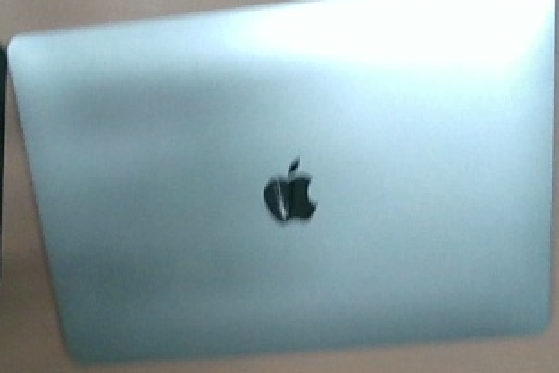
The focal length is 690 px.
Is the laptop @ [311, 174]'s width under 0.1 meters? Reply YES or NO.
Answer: NO
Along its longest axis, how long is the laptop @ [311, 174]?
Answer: roughly 0.304 meters
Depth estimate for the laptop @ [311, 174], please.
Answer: roughly 0.407 meters
